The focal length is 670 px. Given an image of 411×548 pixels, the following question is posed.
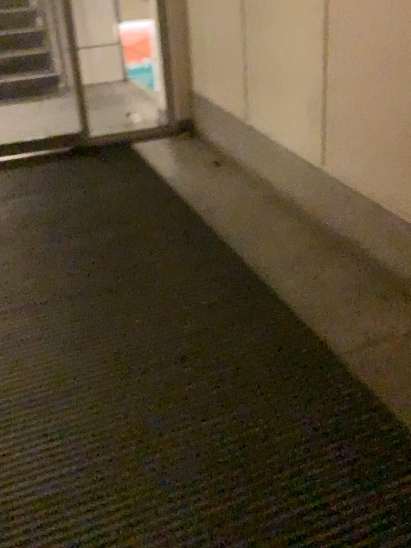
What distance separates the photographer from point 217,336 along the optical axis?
2.55 m

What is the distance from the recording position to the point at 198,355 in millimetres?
2455

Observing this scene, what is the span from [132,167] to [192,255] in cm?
132

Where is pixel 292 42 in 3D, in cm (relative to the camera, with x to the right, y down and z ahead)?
(42, -111, 313)

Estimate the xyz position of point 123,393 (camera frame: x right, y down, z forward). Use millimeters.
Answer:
(-273, 395, 2297)

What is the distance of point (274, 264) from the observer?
2.99 m

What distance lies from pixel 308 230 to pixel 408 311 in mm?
814

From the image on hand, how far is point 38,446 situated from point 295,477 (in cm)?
78

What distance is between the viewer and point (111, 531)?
5.93 ft

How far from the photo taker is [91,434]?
2.13 metres

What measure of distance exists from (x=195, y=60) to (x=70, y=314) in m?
2.42

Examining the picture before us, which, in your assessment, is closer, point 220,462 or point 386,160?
point 220,462

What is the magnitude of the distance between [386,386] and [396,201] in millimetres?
796

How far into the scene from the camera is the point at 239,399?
222 centimetres

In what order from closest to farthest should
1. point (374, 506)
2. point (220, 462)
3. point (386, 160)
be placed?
1. point (374, 506)
2. point (220, 462)
3. point (386, 160)

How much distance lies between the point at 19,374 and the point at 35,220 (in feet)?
4.46

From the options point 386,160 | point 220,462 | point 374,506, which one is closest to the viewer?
point 374,506

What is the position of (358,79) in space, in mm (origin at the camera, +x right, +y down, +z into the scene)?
(623, -791, 2667)

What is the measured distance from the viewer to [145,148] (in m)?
4.53

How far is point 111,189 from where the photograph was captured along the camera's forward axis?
3.94 metres

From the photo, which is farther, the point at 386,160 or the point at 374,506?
the point at 386,160

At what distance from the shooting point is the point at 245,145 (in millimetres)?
3960
